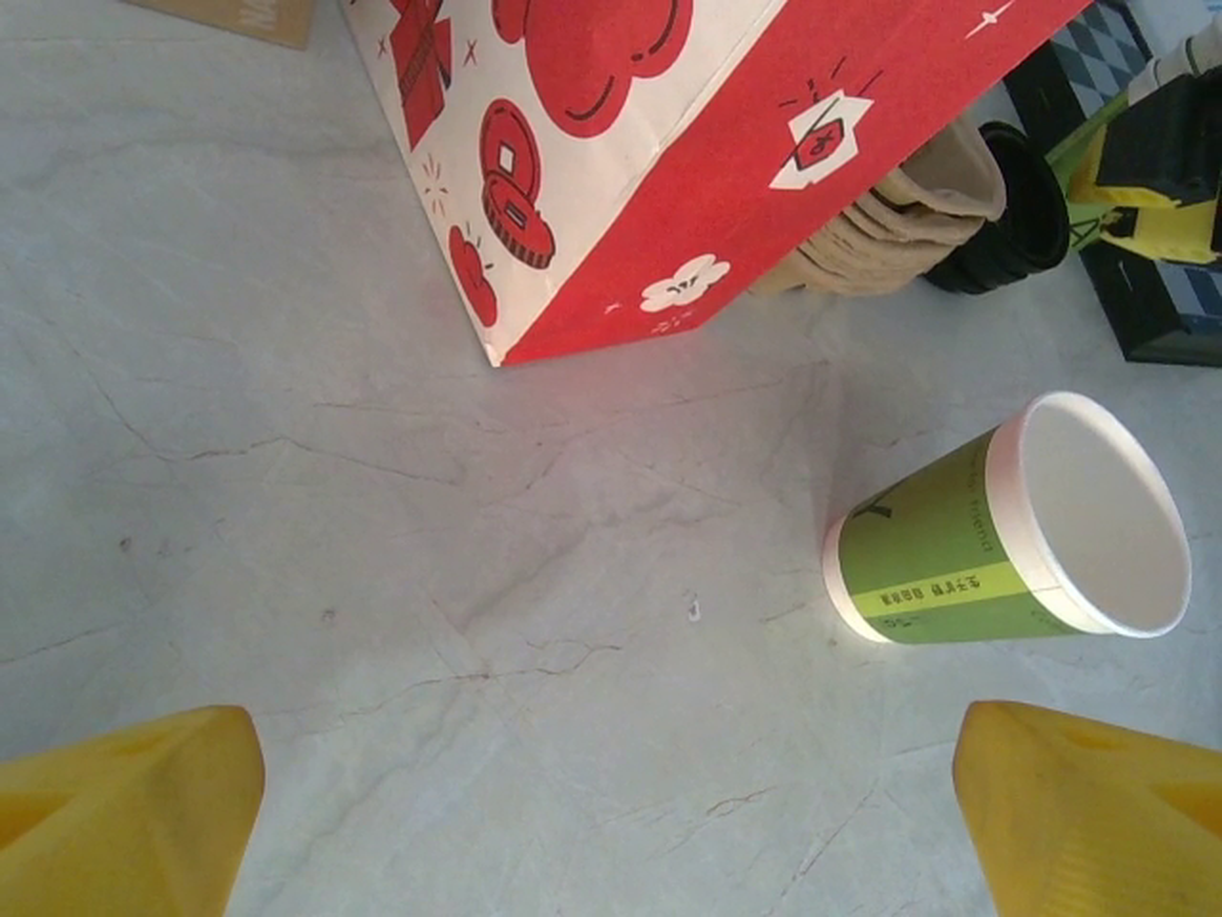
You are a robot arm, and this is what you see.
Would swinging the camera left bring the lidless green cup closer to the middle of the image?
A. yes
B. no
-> B
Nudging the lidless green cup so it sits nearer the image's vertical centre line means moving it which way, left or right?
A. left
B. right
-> A
